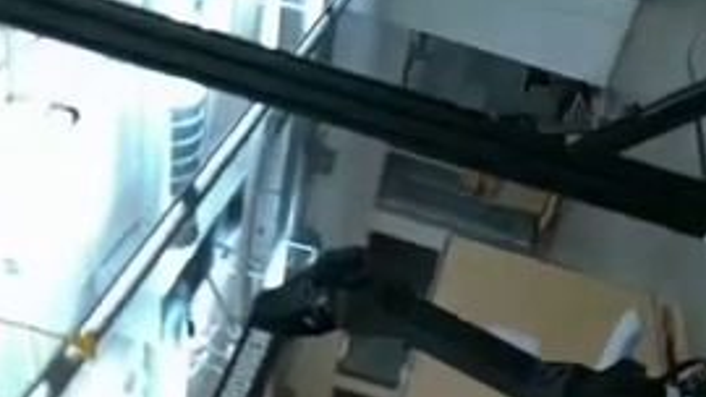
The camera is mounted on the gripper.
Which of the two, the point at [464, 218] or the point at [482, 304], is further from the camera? the point at [464, 218]
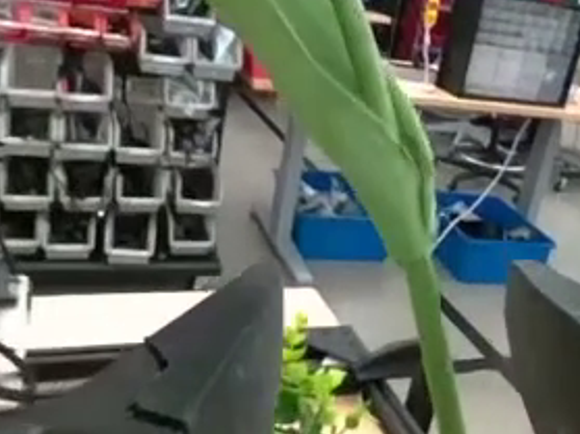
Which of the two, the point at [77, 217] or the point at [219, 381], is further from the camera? the point at [77, 217]
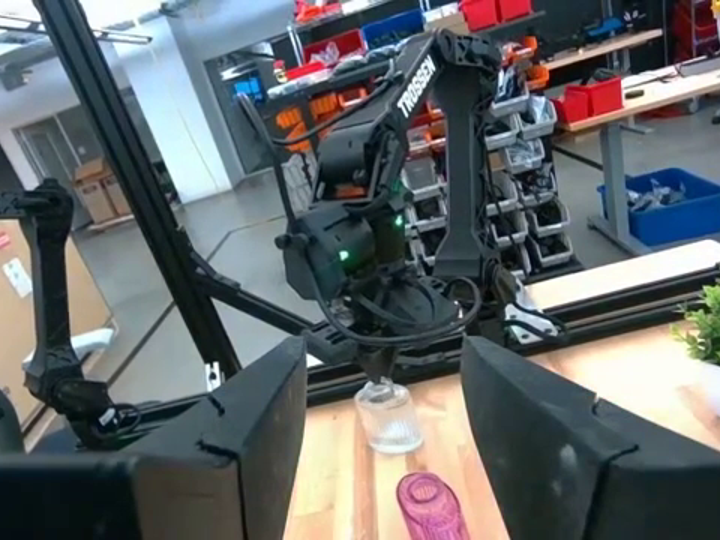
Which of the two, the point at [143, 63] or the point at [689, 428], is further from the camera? the point at [143, 63]
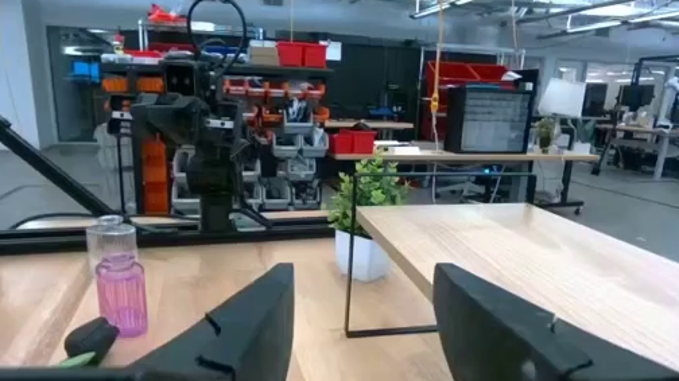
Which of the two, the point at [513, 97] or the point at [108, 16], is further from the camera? the point at [108, 16]
